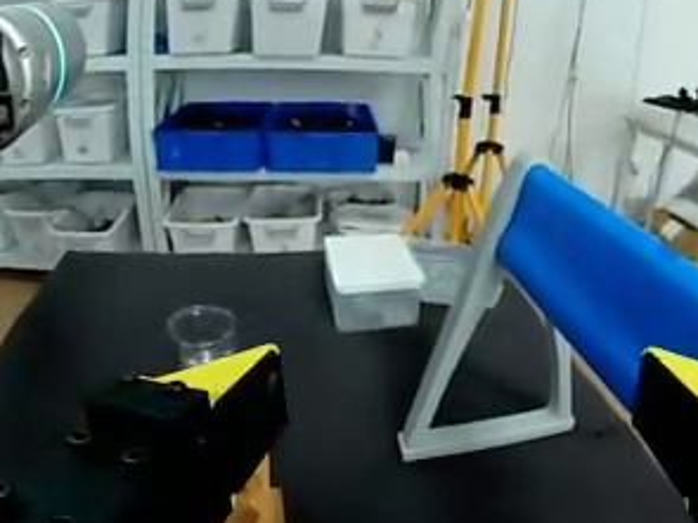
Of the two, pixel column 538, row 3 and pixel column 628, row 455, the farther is pixel column 538, row 3.
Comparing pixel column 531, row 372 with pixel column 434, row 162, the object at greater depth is pixel column 434, row 162.
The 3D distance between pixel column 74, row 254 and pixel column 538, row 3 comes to 2.32 meters.
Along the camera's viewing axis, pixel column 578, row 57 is 2.25 meters out.
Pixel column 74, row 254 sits 0.74 meters from the camera.
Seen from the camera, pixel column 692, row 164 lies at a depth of 2.58 meters.
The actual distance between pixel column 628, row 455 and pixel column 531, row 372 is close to 0.15 meters.
